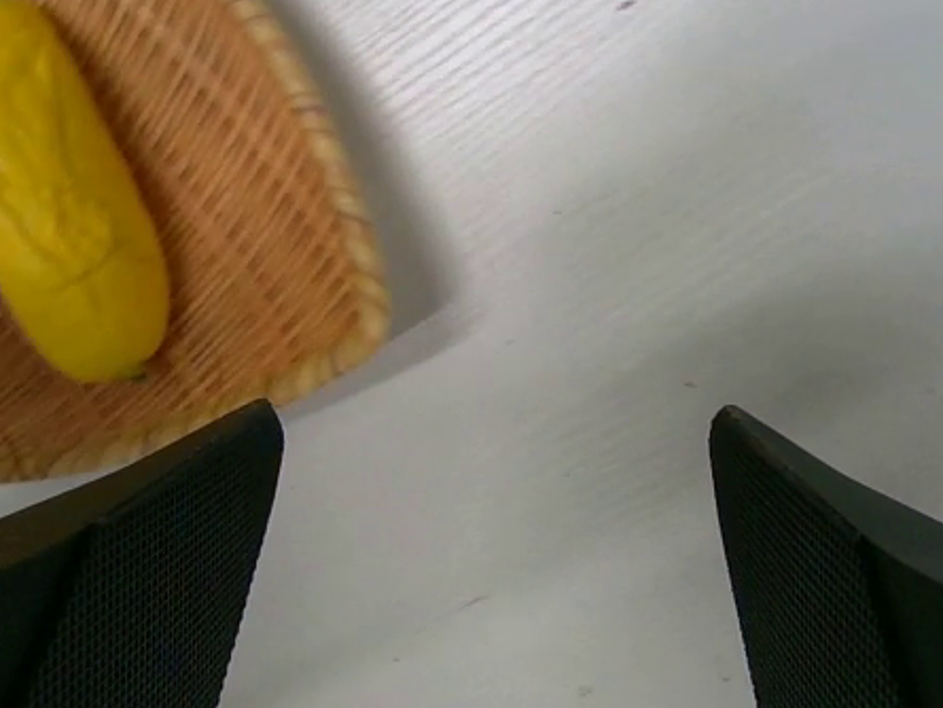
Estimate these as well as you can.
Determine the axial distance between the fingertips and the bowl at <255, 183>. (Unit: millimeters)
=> ~121 millimetres.
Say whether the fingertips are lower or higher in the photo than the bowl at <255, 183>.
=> Lower.
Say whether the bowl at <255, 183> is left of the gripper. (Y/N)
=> Y.
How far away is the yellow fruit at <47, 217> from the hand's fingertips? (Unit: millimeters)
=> ~177 millimetres.
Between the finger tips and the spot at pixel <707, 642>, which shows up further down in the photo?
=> The spot at pixel <707, 642>.
